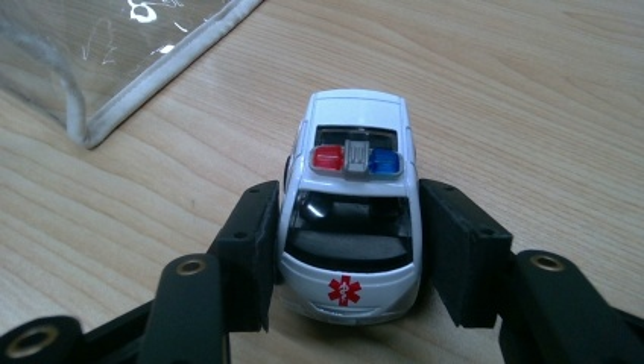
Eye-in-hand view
Teleop here, how wide is the small white toy ambulance car so I can set the jaws? Give it in centimetres.
Answer: 3.2 centimeters.
Could you estimate how far the small white toy ambulance car is from the camera? Give it in centimetres.
Answer: 7.8 centimeters.
I'd like the real length of the small white toy ambulance car, please. Give it in centimetres.
Answer: 6.0 centimeters.
